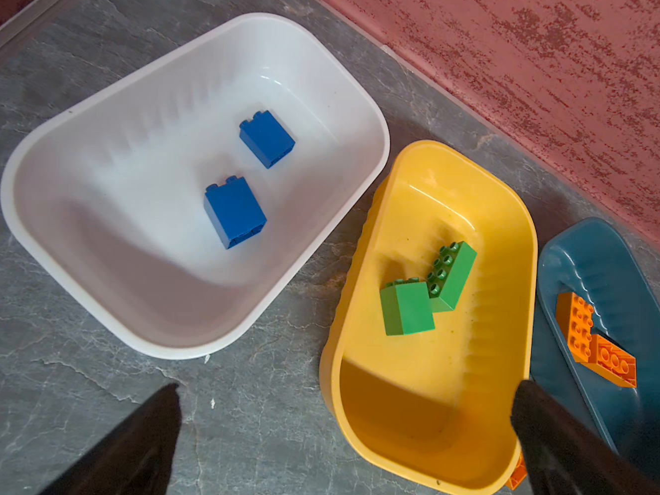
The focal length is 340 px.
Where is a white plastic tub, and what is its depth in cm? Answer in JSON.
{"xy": [105, 223], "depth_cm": 24.7}
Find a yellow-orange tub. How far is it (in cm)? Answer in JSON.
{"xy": [389, 405], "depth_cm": 28.5}
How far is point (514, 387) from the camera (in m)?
0.27
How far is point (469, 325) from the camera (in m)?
0.34
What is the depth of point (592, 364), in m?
0.37
